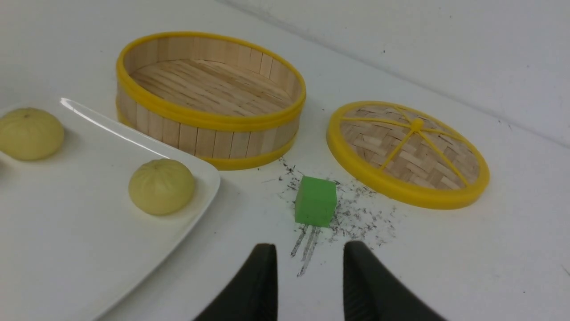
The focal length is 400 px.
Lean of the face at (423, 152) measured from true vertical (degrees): 78°
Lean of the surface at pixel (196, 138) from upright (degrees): 3°
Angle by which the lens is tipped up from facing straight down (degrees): 54°
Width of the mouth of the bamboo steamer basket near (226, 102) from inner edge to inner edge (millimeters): 213 millimetres
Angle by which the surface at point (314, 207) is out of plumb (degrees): 6°
